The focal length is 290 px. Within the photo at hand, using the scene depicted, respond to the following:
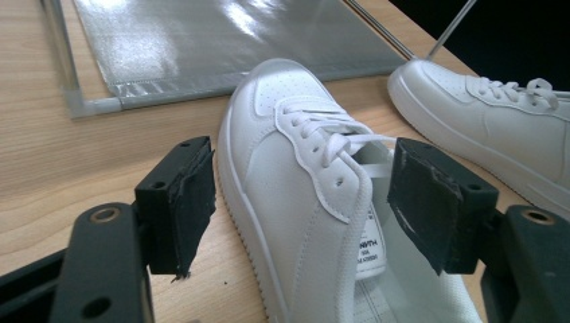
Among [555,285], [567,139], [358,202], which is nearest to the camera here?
[555,285]

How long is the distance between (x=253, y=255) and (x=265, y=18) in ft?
1.12

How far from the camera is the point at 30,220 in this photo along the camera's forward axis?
170mm

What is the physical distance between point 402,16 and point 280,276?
2.109 feet

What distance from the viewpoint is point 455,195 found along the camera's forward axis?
73mm

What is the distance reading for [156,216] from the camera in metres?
0.07

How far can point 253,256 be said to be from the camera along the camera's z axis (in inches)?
7.35

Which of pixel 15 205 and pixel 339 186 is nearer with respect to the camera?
pixel 339 186

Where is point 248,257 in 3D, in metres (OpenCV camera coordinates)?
(-0.025, 0.065, 0.199)

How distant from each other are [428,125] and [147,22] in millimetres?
341

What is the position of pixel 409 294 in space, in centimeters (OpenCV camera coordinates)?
(7.5, 8.0, 17.6)

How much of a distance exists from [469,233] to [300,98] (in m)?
0.16

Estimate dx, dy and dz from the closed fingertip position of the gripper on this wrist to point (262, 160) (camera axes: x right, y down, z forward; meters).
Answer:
(-0.019, 0.004, 0.078)

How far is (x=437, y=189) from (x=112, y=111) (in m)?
0.24

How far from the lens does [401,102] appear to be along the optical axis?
0.36 m

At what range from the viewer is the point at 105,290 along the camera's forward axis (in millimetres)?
51

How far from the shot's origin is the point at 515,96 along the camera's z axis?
31.6 cm

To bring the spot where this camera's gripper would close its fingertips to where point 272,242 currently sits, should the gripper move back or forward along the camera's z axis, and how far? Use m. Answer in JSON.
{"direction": "forward", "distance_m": 0.056}

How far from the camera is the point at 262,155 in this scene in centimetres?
18.8

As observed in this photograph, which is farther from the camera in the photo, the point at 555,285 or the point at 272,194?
the point at 272,194

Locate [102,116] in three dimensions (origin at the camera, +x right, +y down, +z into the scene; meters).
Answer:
(-0.143, -0.036, 0.228)

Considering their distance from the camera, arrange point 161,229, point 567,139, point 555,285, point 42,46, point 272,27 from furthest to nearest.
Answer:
point 272,27
point 567,139
point 42,46
point 161,229
point 555,285

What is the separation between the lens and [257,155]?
19.0 centimetres

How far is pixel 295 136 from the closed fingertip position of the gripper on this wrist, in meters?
0.07

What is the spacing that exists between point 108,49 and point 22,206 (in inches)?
6.50

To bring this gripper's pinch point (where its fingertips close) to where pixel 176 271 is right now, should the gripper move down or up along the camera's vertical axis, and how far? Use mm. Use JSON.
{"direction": "down", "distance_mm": 34}

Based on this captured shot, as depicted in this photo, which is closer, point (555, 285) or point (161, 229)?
point (555, 285)
